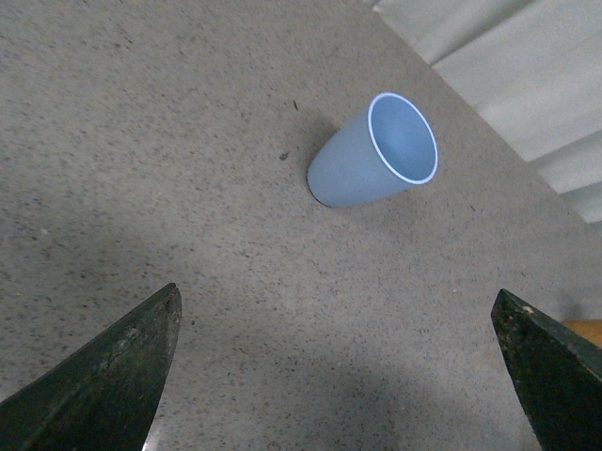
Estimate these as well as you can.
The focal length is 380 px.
Judging by the image, how wide do you think the blue cup at (352,166) is?
[A] 7.0 centimeters
[B] 30.0 centimeters
[C] 18.4 centimeters
[D] 11.3 centimeters
A

What would the blue cup at (352,166) measure tip to tip?
[A] 11.4 centimeters
[B] 5.9 centimeters
[C] 42.0 centimeters
[D] 21.8 centimeters
A

